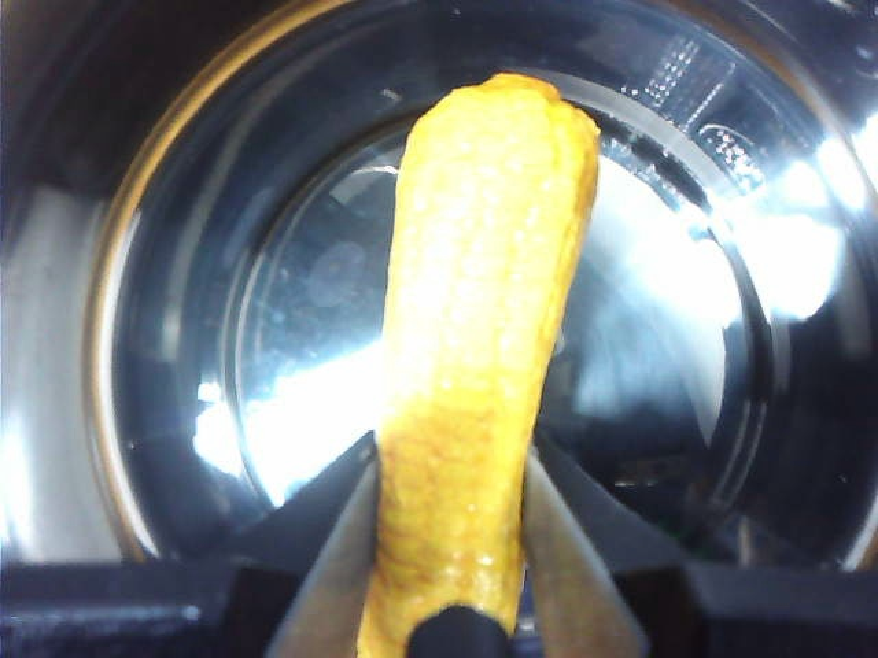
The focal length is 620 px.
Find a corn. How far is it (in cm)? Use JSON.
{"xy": [480, 343], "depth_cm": 11.2}
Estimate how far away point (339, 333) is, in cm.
17.1
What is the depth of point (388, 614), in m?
0.116
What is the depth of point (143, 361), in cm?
15.5
